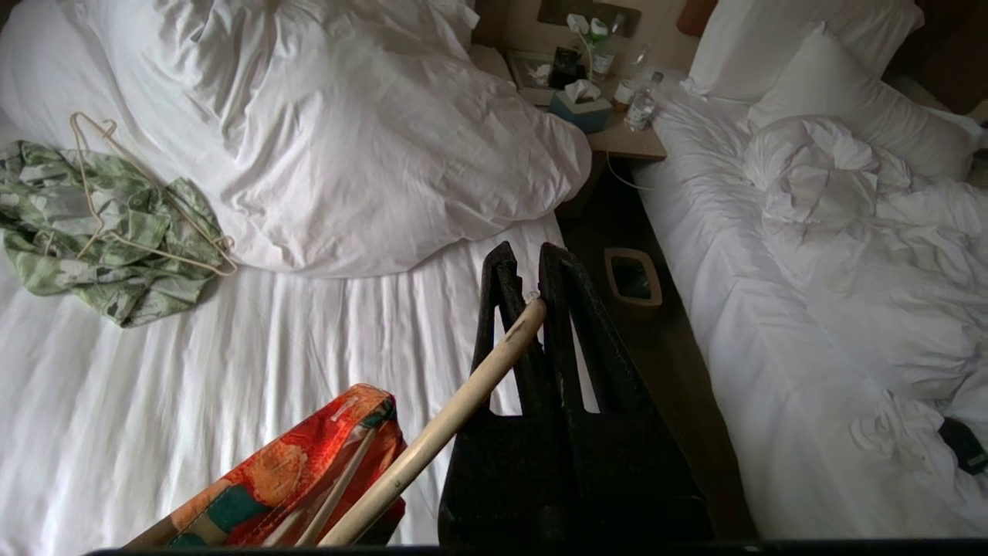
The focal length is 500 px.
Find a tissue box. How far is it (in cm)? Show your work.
Position in the image: (588, 114)
Edges: (548, 107), (608, 118)
Apparent size = sqrt((608 - 548)^2 + (118 - 107)^2) = 61 px
Real size ≈ 18.8 cm
Distance from the camera = focal length * real size / apparent size = 500 * 18.8 / 61 = 154.1 cm
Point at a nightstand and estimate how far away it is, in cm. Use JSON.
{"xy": [636, 145], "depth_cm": 157.1}
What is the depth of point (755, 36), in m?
1.577
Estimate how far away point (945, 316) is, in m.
0.914
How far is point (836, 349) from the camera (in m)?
1.090
